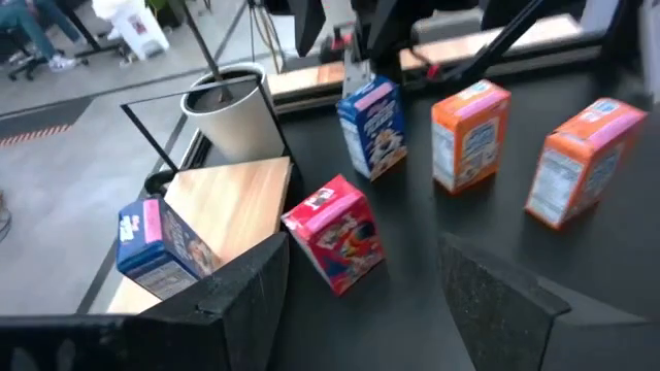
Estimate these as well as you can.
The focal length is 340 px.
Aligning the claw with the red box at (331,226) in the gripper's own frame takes 1 cm to the left and 8 cm down.
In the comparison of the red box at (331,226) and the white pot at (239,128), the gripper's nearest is the red box.
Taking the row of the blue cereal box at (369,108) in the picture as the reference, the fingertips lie below it.
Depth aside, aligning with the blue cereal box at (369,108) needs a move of 3 cm to the right and 1 cm up.
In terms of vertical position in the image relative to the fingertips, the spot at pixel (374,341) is further down.
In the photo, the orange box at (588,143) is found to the right of the gripper.
